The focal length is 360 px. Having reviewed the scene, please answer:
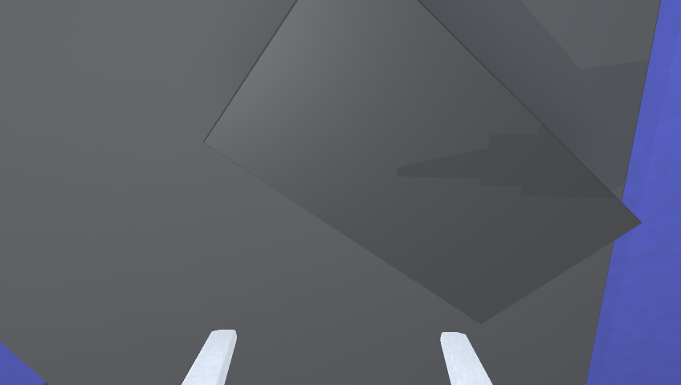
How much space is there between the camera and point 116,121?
0.850 feet

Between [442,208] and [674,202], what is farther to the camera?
[674,202]

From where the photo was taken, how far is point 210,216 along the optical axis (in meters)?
0.301

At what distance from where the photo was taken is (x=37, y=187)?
0.953 ft

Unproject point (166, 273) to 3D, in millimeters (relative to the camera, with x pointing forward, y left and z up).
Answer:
(337, 162, -76)

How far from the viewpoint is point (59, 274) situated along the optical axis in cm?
34.2

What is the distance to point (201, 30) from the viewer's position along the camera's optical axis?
0.226m

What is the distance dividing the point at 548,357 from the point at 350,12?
1.336ft

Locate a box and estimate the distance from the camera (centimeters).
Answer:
(416, 153), 18.0 centimeters

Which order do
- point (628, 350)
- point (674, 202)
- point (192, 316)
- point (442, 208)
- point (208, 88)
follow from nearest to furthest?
point (442, 208) < point (208, 88) < point (192, 316) < point (674, 202) < point (628, 350)

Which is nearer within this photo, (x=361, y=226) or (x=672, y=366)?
(x=361, y=226)

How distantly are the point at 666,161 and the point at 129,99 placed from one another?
4.653ft

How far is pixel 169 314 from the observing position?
0.367m

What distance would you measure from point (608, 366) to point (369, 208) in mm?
2020

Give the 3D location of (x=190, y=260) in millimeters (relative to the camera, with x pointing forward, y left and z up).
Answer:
(327, 135, -61)

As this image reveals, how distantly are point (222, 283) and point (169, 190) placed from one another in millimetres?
105

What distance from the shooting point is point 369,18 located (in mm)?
149

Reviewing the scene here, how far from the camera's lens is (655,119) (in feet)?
3.388
